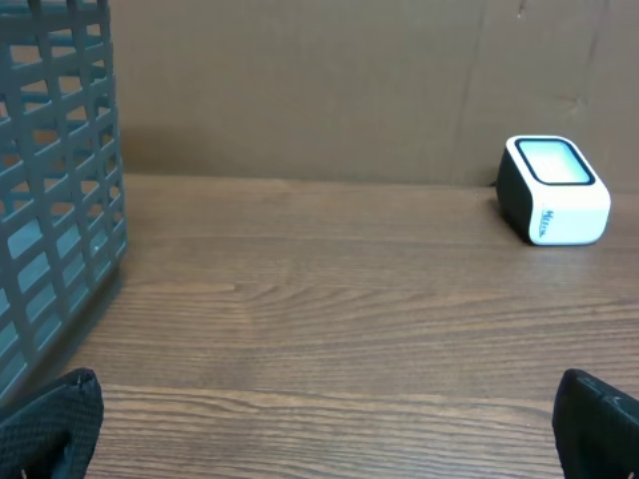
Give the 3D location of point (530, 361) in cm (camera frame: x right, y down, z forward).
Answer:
(16.2, 9.3, 32.8)

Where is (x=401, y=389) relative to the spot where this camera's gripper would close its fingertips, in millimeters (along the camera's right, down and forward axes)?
(58, 71, 208)

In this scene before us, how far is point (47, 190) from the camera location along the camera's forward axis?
0.26 meters

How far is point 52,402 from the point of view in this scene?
79 mm

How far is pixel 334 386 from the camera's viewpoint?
0.998ft

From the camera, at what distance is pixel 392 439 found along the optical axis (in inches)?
10.59

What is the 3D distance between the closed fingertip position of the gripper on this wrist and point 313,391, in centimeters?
21.8

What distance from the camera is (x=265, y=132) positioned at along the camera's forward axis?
1.930ft

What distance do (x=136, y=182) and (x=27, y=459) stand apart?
0.57m

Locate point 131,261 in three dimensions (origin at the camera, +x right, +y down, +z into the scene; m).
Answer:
(-0.188, 0.022, 0.432)

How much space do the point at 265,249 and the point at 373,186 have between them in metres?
0.21

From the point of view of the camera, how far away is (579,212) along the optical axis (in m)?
0.45

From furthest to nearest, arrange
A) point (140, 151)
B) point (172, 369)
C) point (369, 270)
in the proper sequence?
point (140, 151), point (369, 270), point (172, 369)

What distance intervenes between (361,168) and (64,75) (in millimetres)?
409

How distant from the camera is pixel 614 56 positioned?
1.717ft

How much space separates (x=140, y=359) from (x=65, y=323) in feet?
0.19

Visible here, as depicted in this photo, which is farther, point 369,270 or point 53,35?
point 369,270

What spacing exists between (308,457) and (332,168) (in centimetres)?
42.3

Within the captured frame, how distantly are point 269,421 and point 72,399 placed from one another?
215mm

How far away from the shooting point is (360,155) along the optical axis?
60.0 centimetres

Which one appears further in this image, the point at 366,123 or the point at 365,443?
the point at 366,123

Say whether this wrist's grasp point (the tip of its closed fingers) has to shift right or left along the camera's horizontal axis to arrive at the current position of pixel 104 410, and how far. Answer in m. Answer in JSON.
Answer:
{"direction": "left", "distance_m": 0.045}

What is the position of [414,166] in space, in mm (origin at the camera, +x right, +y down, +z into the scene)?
(133, -102, 606)

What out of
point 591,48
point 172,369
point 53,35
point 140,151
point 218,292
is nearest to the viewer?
point 53,35

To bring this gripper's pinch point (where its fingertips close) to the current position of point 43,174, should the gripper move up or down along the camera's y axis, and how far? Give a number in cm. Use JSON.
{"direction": "up", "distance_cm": 7.2}

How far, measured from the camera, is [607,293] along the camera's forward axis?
402mm

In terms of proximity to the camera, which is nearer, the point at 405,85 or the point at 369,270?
the point at 369,270
